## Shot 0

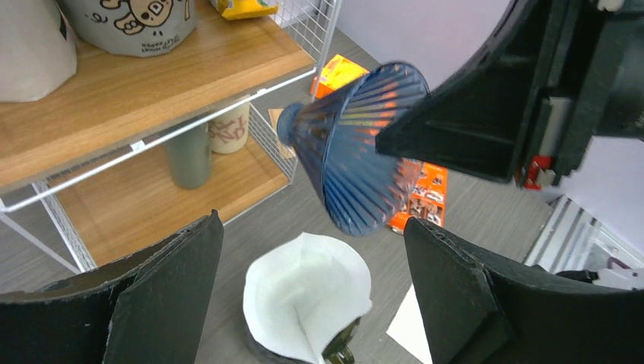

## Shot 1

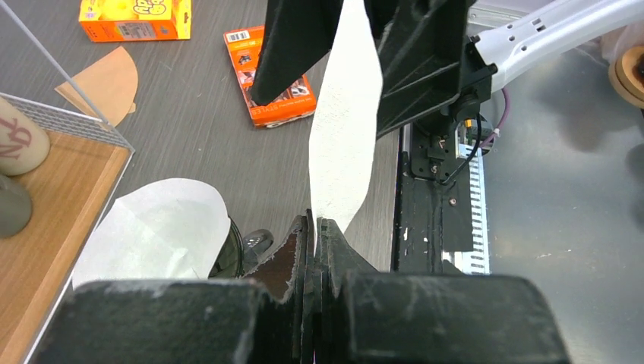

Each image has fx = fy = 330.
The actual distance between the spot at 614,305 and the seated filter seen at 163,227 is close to 22.5 in.
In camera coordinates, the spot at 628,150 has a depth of 21.7 in.
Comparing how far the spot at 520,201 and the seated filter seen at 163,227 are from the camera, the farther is the spot at 520,201.
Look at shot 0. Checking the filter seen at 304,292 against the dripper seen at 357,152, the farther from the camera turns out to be the filter.
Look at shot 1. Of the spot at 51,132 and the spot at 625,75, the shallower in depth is the spot at 51,132.
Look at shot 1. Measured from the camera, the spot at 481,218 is 18.7 in away.
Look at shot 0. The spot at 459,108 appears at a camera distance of 7.0 in.
